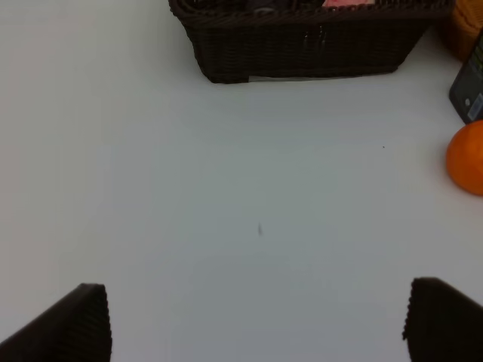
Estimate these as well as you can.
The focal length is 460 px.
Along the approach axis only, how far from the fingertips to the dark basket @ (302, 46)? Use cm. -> About 42cm, forward only.
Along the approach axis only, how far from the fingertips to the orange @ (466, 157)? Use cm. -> About 31cm, forward only.
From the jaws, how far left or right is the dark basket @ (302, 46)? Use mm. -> My estimate is 61mm to the right.
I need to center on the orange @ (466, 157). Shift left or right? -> Right!
